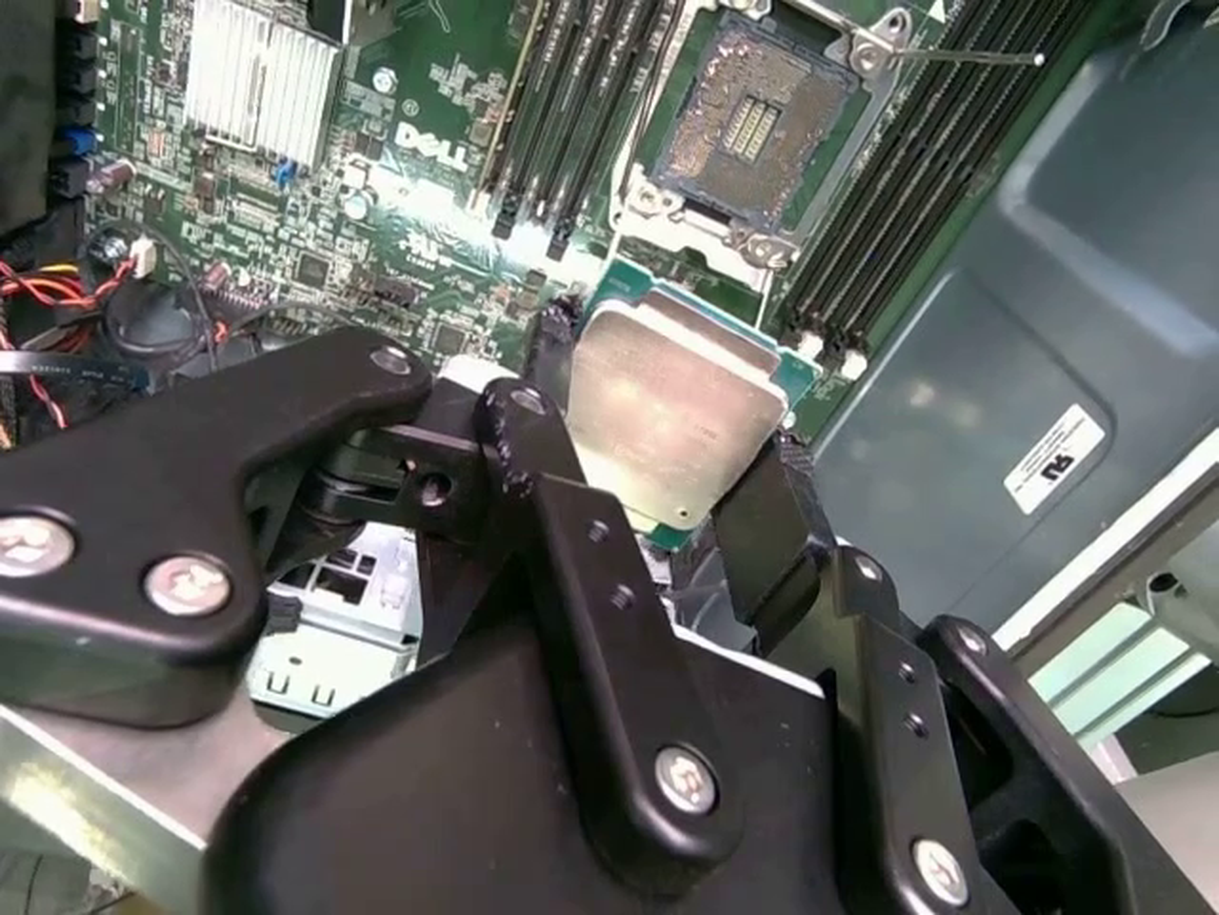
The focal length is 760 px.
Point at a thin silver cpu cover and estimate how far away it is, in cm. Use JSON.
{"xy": [671, 414], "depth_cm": 14.5}
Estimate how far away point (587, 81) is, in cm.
25.1
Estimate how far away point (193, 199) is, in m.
0.278
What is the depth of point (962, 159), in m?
0.265
